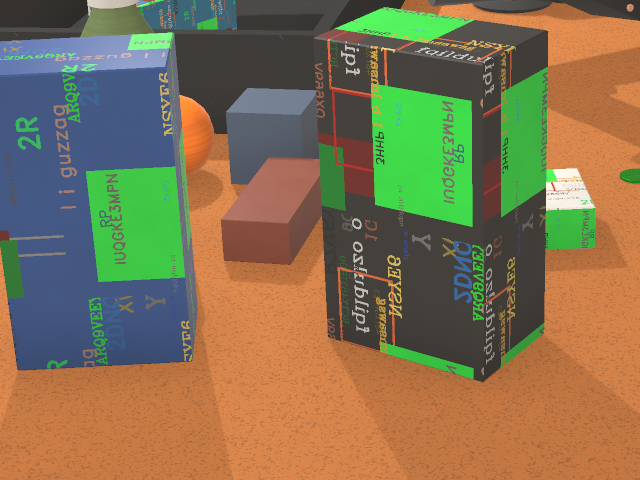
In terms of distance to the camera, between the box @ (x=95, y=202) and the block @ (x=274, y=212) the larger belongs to the block.
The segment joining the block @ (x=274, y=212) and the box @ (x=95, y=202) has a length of 6.7 inches.
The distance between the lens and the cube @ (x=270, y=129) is 40.3 inches.
